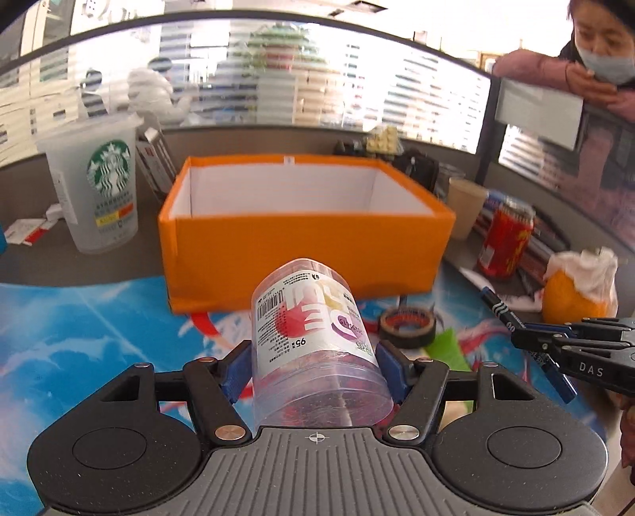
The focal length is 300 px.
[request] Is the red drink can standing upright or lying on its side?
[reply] Standing upright
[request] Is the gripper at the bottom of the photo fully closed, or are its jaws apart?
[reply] Its jaws are apart, with a clear plastic cup between them.
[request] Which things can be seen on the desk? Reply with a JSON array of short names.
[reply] ["orange box", "clear plastic cup with a label", "Starbucks cup", "roll of black tape", "dark pen", "red drink can", "paper cup", "orange fruit-like object with white wrapping", "blue printed mat"]
[request] Along the viewing direction, how far away is the bright printed mat at (79, 341)? Roughly is fine.
[reply] The bright printed mat at (79, 341) appears at a camera distance of 21 cm.
